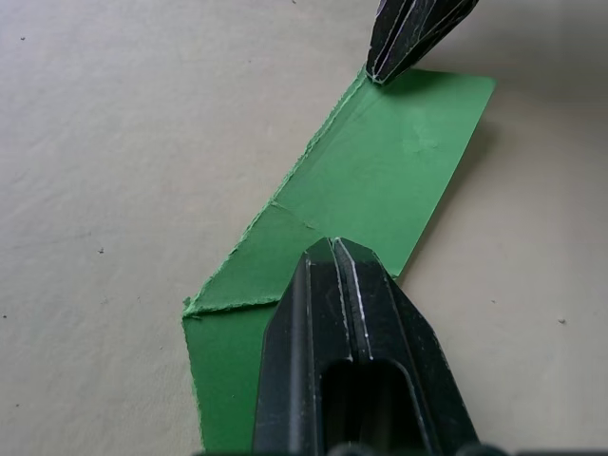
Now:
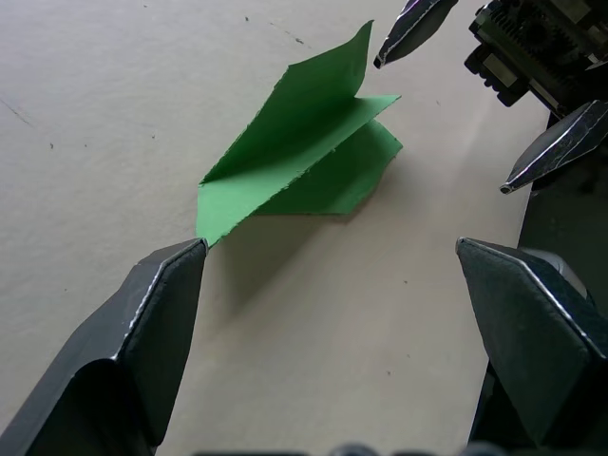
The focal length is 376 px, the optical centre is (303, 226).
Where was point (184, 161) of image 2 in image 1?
[167, 272]
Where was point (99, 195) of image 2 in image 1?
[50, 401]
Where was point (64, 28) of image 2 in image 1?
out of view
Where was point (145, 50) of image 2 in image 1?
[48, 106]
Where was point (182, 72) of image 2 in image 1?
[114, 117]
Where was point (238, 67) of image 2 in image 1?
[195, 70]
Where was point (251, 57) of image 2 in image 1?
[207, 45]
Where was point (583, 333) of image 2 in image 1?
on the gripper
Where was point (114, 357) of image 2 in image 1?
on the gripper
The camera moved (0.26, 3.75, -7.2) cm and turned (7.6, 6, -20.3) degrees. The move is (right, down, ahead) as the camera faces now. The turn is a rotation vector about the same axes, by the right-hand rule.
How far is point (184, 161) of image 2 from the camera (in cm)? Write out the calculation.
Match in image 1: (167, 272)
Lens distortion: small
Without the rotation = (167, 272) rotated by (-7.6, -6, 20.3) degrees = (101, 265)
Parallax in y = 265 − 161 = 104 px
Pixels from centre = 265 − 226 = 39 px
Depth = (focal length × move down − pixels from centre × move ahead) / parallax = (376 × 3.75 − 39 × (-7.2)) / 104 = (1410 − (-280.8)) / 104 = 1690.8 / 104 = 16.3 cm
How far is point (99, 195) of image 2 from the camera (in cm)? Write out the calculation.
Match in image 1: (50, 401)
Lens distortion: small
Without the rotation = (50, 401) rotated by (-7.6, -6, 20.3) degrees = (-93, 359)
Parallax in x = -93 − 99 = -192 px
Pixels from centre = -93 − 303 = -396 px
Depth = (focal length × move right − pixels from centre × move ahead) / parallax = (376 × 0.26 − (-396) × (-7.2)) / (-192) = (97.76 − 2851.2) / (-192) = -2753.44 / (-192) = 14.3 cm
